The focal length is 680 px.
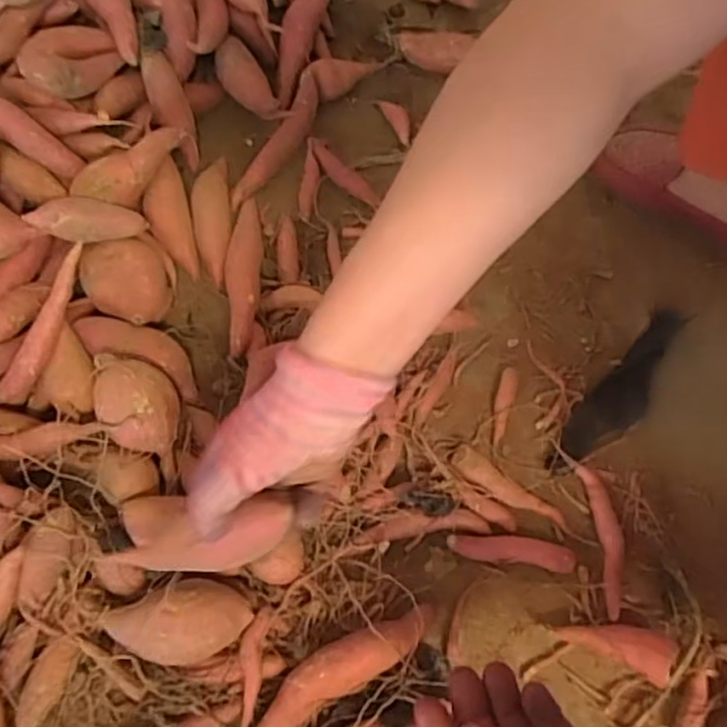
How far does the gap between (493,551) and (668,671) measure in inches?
5.38

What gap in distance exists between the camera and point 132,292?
1.810 feet

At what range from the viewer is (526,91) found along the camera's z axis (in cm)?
29.8

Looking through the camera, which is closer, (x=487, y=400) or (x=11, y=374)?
(x=11, y=374)

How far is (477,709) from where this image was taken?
1.154 feet

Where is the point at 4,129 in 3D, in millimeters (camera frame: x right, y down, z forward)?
(-302, -197, 575)

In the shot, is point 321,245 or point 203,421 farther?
point 321,245

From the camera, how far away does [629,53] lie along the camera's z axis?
282mm

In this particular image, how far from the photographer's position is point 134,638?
0.452 m

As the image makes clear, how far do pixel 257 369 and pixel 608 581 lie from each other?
1.018ft

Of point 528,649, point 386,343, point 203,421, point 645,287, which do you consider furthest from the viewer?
point 645,287

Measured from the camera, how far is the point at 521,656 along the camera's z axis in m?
0.489

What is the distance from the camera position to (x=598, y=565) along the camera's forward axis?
1.672ft

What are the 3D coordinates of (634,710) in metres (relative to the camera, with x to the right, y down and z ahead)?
(0.187, 0.240, 0.472)

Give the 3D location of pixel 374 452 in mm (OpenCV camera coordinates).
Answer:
(8, 69, 532)

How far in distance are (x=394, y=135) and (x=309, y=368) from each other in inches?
16.77

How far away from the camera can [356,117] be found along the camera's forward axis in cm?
71.0

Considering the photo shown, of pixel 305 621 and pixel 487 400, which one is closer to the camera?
pixel 305 621

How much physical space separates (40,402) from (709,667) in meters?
0.546

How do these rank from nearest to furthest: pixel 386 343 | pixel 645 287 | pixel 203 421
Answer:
pixel 386 343
pixel 203 421
pixel 645 287

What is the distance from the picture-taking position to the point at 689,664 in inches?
18.61

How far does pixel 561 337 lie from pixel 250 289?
27.3 centimetres

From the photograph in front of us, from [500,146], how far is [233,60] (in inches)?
18.24
